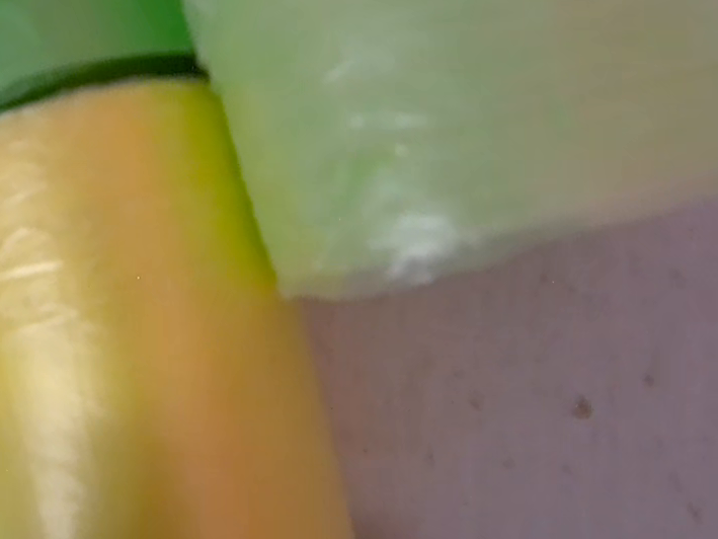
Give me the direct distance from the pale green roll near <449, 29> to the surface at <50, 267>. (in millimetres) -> ~44 mm
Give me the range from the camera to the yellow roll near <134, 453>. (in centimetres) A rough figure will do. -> ~7 cm
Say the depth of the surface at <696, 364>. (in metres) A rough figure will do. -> ~0.10 m
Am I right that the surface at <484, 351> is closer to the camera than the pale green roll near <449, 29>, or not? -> No
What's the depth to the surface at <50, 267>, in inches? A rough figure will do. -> ~3 in
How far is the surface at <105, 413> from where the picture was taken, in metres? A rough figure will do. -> ~0.07 m
